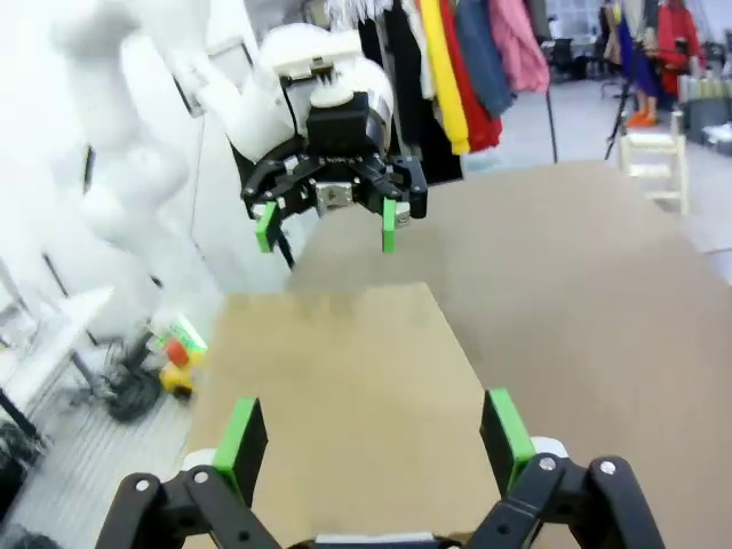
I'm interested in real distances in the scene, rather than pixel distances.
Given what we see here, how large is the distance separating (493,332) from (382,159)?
0.680ft

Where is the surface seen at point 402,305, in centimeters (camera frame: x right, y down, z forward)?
(2.9, 1.8, 33.9)

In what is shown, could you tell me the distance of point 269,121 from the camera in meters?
0.40

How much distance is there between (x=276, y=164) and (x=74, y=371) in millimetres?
960

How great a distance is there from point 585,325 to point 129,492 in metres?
0.41

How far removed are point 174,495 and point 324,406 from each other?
0.17m

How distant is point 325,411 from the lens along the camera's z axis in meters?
0.25

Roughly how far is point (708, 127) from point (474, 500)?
380.7cm

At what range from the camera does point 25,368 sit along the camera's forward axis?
0.78m

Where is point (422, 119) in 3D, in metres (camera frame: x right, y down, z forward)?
(0.235, -0.692, 1.644)

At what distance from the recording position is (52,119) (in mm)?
1628

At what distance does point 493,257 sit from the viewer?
531mm

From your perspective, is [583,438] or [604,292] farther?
[604,292]

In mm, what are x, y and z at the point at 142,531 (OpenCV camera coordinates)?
(-53, 58, 76)

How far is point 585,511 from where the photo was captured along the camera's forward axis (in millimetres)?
86

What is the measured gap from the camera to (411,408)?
250mm

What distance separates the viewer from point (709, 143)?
95.02 inches

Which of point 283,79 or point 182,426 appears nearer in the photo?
point 283,79

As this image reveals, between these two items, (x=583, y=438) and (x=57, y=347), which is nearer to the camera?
(x=583, y=438)

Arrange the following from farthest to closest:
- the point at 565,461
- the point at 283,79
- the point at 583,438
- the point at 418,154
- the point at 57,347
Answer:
the point at 418,154 → the point at 57,347 → the point at 283,79 → the point at 583,438 → the point at 565,461

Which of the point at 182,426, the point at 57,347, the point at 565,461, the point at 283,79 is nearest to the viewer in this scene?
the point at 565,461

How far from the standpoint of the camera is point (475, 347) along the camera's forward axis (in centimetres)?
40.9

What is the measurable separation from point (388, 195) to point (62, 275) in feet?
8.05
